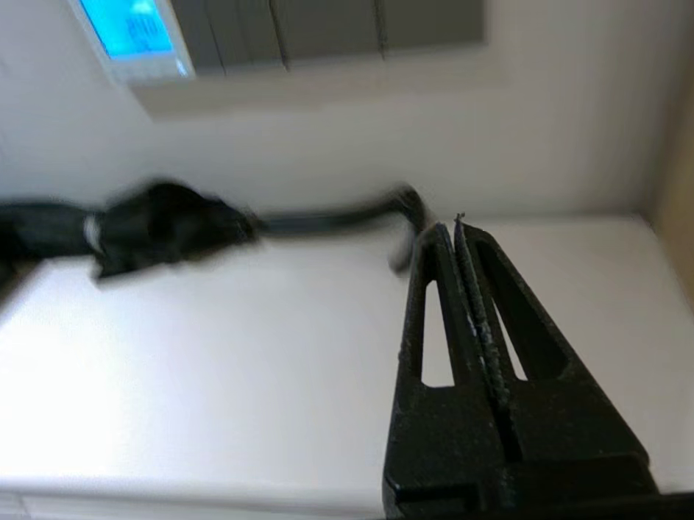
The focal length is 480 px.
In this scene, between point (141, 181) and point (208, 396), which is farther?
point (141, 181)

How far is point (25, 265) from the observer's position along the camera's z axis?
0.566m

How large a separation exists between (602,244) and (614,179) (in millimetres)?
63

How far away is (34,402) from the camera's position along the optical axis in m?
0.416

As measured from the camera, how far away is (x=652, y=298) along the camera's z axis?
0.378 m

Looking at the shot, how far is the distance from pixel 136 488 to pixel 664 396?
37.9 cm

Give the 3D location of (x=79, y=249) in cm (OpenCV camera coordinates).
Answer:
(-28.9, -1.1, 54.1)

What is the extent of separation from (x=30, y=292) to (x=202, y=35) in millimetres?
331

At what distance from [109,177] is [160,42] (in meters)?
0.194

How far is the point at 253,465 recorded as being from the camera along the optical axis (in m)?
0.339

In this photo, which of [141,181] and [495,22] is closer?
[495,22]

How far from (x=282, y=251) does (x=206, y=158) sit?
12.2cm

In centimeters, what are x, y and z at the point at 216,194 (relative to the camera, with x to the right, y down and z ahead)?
(-14.0, -7.1, 53.1)

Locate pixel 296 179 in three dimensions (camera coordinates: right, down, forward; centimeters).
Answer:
(-5.1, -8.2, 49.7)

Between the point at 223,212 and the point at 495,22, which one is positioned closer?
the point at 495,22

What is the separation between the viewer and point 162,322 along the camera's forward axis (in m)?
0.463

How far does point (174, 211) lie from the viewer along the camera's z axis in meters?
0.488

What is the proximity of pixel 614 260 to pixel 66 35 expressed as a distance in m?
0.536

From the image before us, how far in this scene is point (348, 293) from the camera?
1.477ft

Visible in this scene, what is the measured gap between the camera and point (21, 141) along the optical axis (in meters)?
0.536

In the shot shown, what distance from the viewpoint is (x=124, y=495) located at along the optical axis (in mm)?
347
